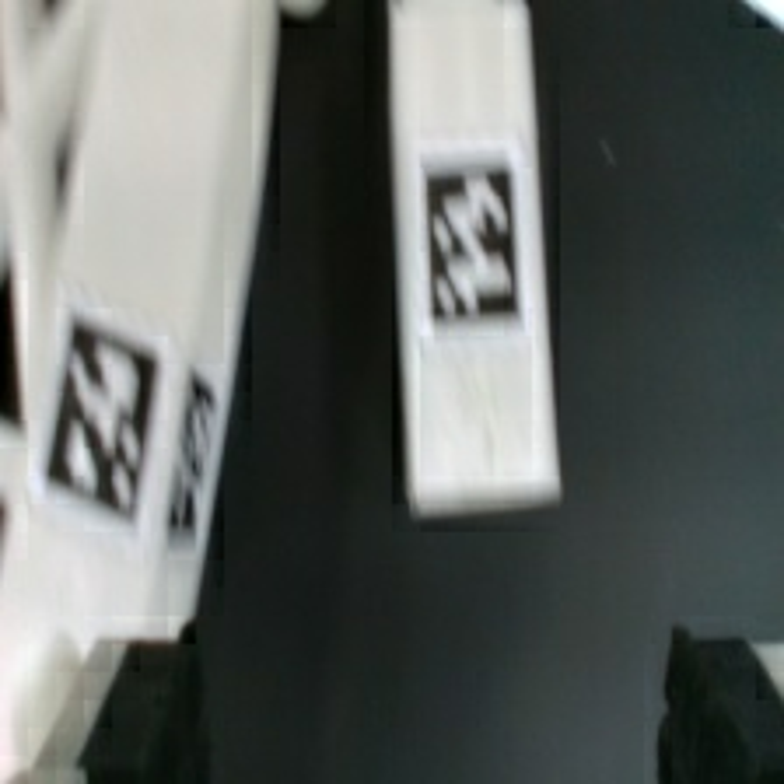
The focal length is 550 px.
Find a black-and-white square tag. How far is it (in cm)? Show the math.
Position in the image: (106, 386)
Edge pixels: (56, 412), (149, 427)
Size in the image = √((149 - 56)² + (427 - 412)²) = 94 px
Actual size ≈ 1.9 cm
Distance from the camera = focal length × actual size / size in the image = 550 × 1.9 / 94 = 11.1 cm
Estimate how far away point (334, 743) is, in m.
0.14
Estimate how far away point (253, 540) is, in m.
0.14
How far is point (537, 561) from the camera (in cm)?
14.4
